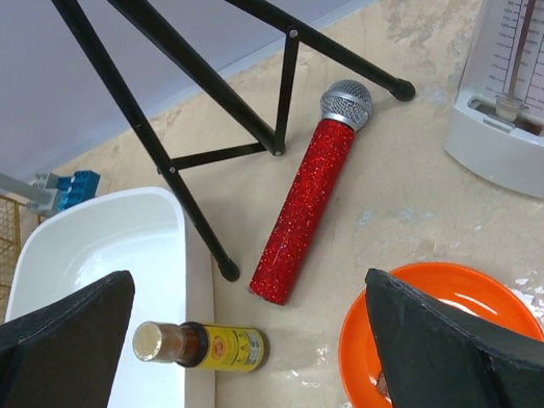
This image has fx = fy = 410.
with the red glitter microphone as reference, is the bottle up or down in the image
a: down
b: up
a
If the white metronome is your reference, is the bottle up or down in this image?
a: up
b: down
b
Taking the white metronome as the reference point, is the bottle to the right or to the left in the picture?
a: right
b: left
b
